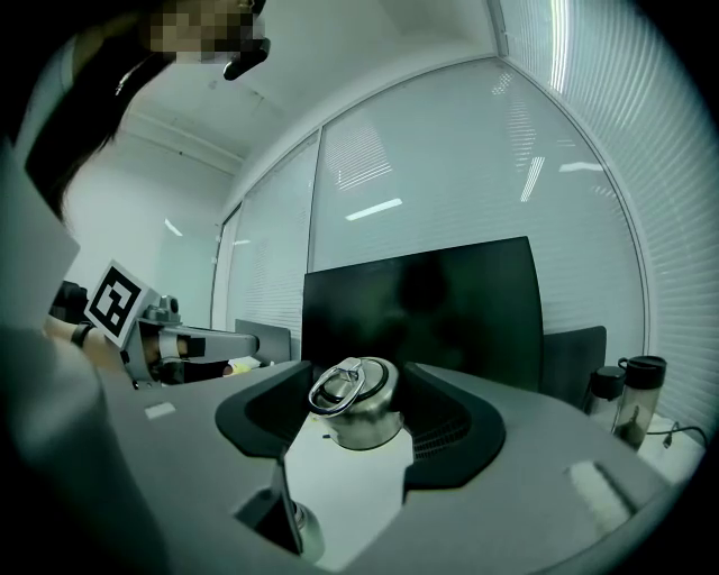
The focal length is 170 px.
<question>depth of the small steel bottle near (x=365, y=423)
Tell me briefly.</question>
<answer>Roughly 7.0 cm from the viewpoint.</answer>
<question>What's the length of the vector from the small steel bottle near (x=365, y=423) to point (x=451, y=234)? Tell me briefly.</question>
<answer>About 52.0 cm apart.</answer>
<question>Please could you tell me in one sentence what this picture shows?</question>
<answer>A fisheye view from a gripper shows its dark fingers around a silver container in a room with glass partitions and a black screen.</answer>
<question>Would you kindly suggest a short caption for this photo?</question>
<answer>Gripper holding a metal container</answer>
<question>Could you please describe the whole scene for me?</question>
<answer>A gripper with dark, curved fingers is positioned around a shiny metal container with a ring on its lid, above a white surface. Behind it are a large black screen and tall glass partitions, with dark-lidded bottles to the right. On the left, another device carries a black-and-white square marker, and a person is partly visible.</answer>
